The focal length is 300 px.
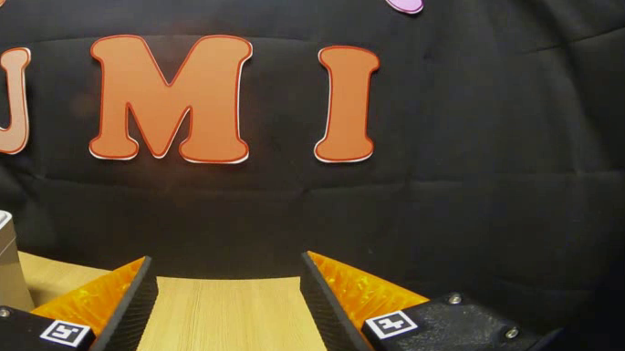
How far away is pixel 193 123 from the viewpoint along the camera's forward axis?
0.56 meters

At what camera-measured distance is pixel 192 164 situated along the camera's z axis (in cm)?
58.3

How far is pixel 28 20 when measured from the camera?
359mm

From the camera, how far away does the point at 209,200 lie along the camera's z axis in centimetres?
61.8

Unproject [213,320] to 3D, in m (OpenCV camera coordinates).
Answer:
(-0.178, 0.362, 0.532)

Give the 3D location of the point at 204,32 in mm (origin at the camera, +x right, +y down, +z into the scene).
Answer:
(-223, -362, 541)

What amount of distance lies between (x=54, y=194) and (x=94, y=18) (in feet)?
1.67

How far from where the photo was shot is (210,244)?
65.4 cm

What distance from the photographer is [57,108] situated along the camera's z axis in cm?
44.8

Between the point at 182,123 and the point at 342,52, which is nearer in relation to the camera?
the point at 182,123

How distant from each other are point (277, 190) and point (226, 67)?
0.33 metres

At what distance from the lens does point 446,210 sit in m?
0.86

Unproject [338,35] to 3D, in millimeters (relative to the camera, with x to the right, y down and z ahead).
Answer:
(90, -390, 662)

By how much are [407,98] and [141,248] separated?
815mm

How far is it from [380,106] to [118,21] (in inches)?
27.29

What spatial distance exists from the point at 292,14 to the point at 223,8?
170 mm

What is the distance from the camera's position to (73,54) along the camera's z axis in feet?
1.43

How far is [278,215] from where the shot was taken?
2.253 ft

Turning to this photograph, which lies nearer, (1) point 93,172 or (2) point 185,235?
(1) point 93,172

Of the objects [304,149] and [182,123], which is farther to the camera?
[304,149]

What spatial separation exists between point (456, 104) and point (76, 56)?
41.62 inches
